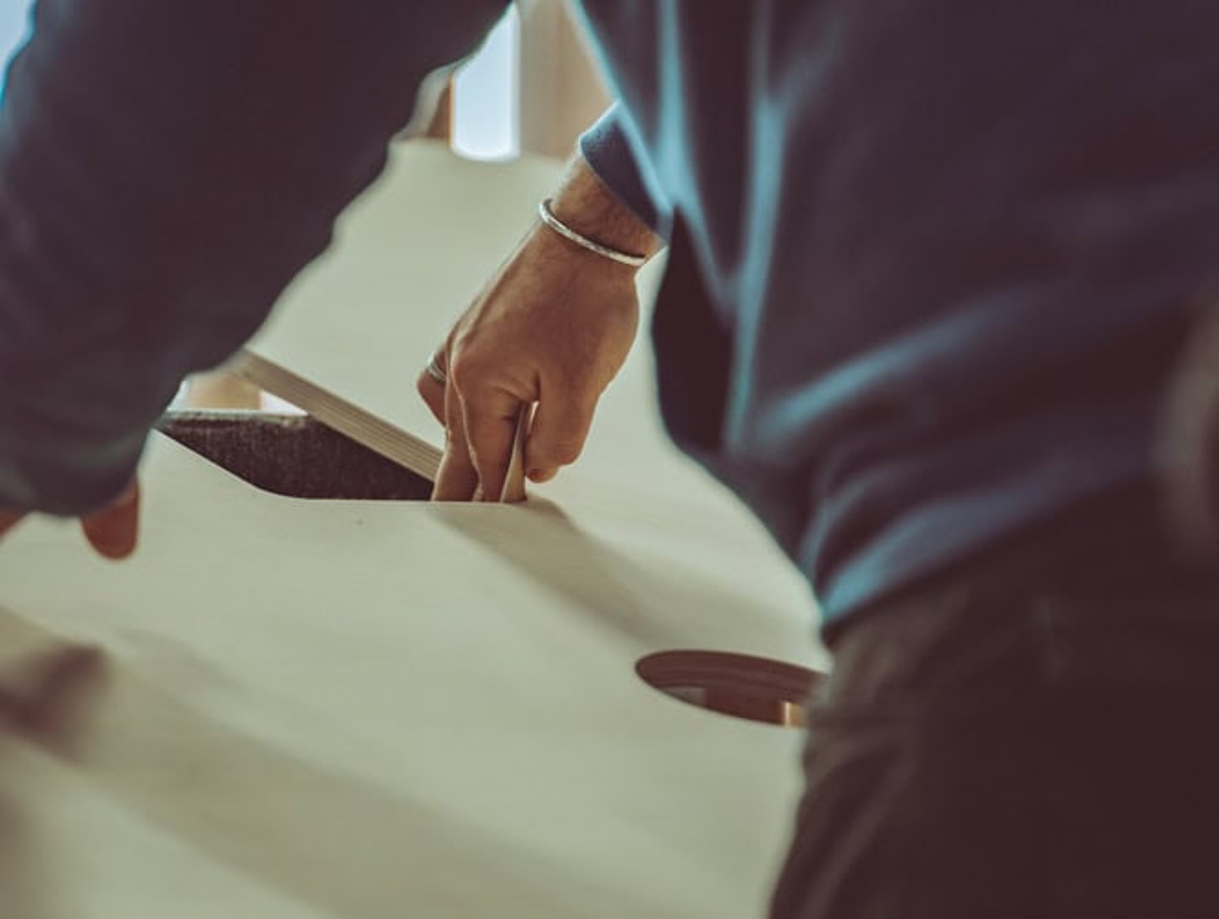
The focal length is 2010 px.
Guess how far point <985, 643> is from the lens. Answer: 63.0 cm
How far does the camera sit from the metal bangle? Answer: 113.0 cm
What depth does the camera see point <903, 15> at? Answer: 64.4 cm
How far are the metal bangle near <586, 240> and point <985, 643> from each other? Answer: 54.7 cm
